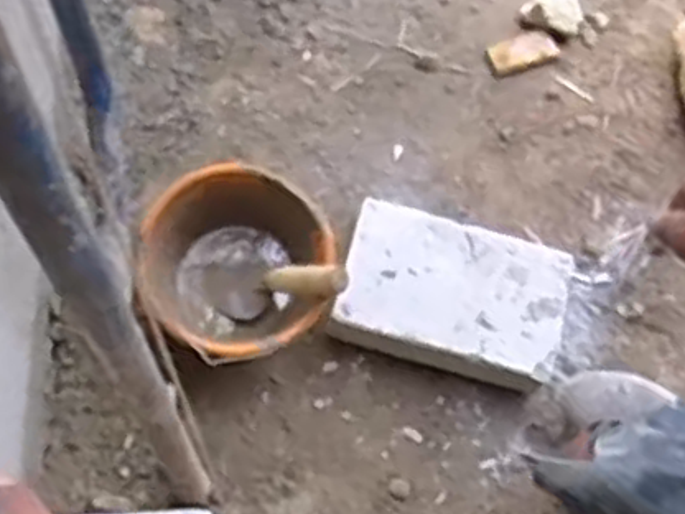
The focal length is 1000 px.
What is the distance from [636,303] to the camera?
1.485 m

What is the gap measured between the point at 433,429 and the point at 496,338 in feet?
0.528

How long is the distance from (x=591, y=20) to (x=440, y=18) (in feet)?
0.838

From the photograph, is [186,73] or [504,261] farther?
[186,73]

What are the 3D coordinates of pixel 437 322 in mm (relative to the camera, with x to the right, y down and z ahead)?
(131, 90, 1377)

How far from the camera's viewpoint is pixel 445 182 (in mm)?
1551

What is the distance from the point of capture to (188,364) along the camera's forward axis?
4.605ft

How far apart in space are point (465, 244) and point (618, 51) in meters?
0.489

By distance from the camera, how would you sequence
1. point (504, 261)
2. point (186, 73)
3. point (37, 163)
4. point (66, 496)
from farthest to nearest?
point (186, 73) > point (504, 261) > point (66, 496) > point (37, 163)

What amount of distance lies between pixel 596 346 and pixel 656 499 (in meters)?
0.800

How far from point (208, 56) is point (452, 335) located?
23.70 inches

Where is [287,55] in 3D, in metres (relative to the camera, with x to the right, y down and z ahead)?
(-0.089, -0.325, 1.617)

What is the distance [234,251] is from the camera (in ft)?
4.746

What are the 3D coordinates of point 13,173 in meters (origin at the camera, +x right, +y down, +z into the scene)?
(-0.161, -0.041, 0.494)

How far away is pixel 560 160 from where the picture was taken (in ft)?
5.161

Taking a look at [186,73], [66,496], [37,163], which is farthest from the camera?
[186,73]

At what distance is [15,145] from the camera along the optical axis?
1.534 ft

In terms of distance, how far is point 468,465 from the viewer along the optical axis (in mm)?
1392

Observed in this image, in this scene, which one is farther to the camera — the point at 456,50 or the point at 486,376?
the point at 456,50

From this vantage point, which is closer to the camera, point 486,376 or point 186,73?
point 486,376

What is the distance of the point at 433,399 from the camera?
1.434 metres

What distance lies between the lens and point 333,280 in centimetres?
126.9

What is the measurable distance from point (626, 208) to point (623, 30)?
33.7 cm
